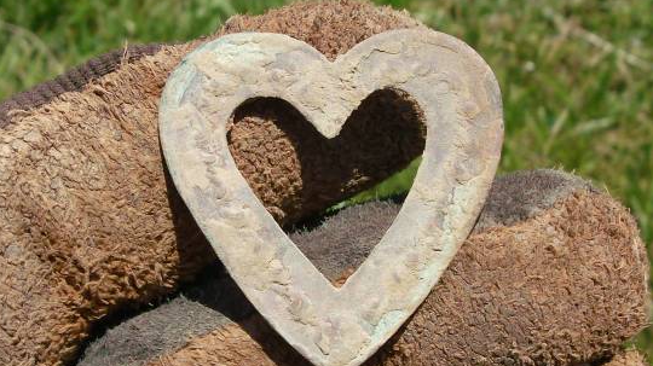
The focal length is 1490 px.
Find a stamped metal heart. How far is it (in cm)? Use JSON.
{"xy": [327, 109], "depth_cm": 23.4}
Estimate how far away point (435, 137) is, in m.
0.239
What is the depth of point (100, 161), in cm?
22.7
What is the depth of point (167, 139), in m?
0.228
